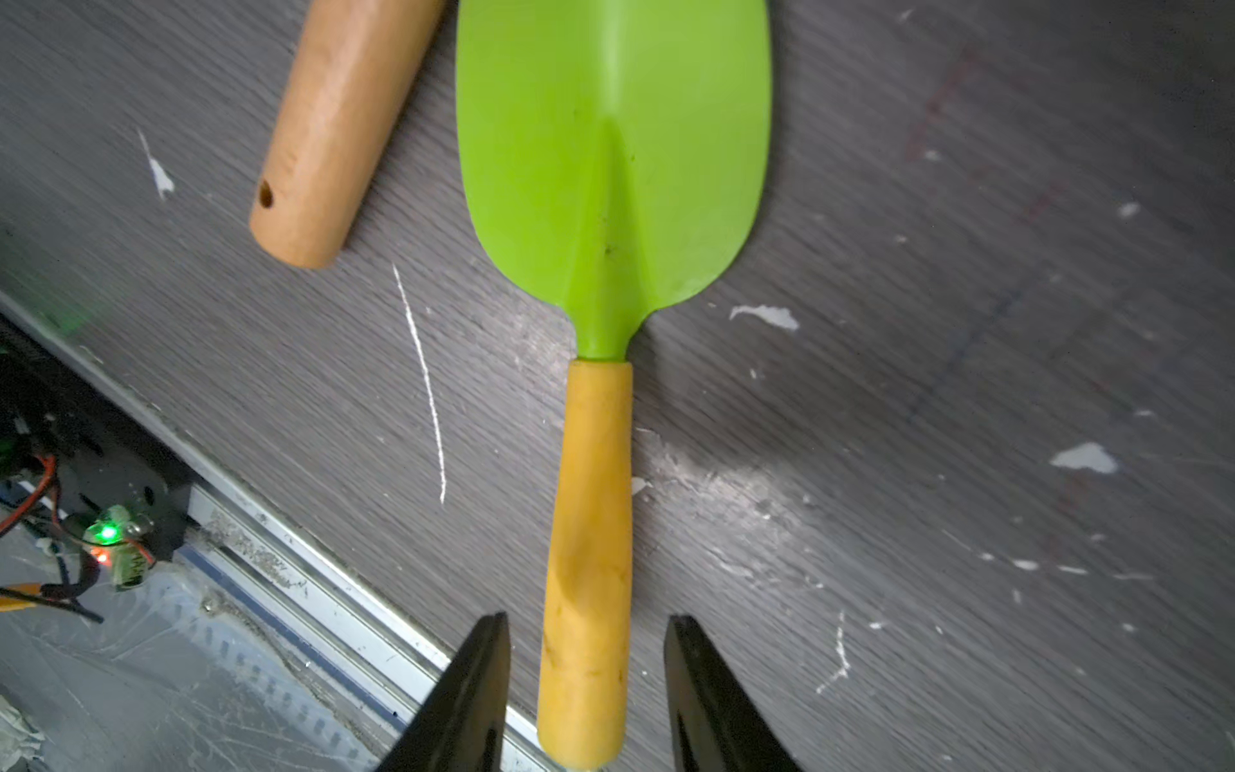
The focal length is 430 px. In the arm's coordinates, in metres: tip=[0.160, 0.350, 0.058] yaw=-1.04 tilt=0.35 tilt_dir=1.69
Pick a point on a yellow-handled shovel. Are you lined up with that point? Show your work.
Yellow-handled shovel: at (588, 534)
Going straight down, the gripper lands at: (615, 589)
Error right in the picture ≈ -0.008 m
Error up in the picture ≈ 0.013 m
Picture right, in the arm's axes = (cos(yaw), sin(yaw)) = (cos(-1.04), sin(-1.04)) = (0.506, -0.862)
Picture up, in the arm's axes = (-sin(yaw), cos(yaw)) = (0.862, 0.506)
Move = error right · picture right + error up · picture up = -0.008 · (0.506, -0.862) + 0.013 · (0.862, 0.506) = (0.007, 0.013) m
New position = tip + move = (0.160, 0.350) + (0.007, 0.013) = (0.167, 0.363) m
Length of the move = √(0.007² + 0.013²) = 0.015 m
Lined up (within 0.02 m)? 0.015 < 0.02, so yes
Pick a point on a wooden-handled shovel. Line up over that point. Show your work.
Wooden-handled shovel: at (335, 134)
Going straight down, the gripper lands at: (615, 589)
Error right in the picture ≈ -0.074 m
Error up in the picture ≈ 0.099 m
Picture right, in the arm's axes = (cos(yaw), sin(yaw)) = (cos(-1.04), sin(-1.04)) = (0.506, -0.862)
Picture up, in the arm's axes = (-sin(yaw), cos(yaw)) = (0.862, 0.506)
Move = error right · picture right + error up · picture up = -0.074 · (0.506, -0.862) + 0.099 · (0.862, 0.506) = (0.048, 0.114) m
New position = tip + move = (0.160, 0.350) + (0.048, 0.114) = (0.208, 0.464) m
Length of the move = √(0.048² + 0.114²) = 0.124 m
Lined up already (within 0.02 m)? 0.124 ≥ 0.02, so no
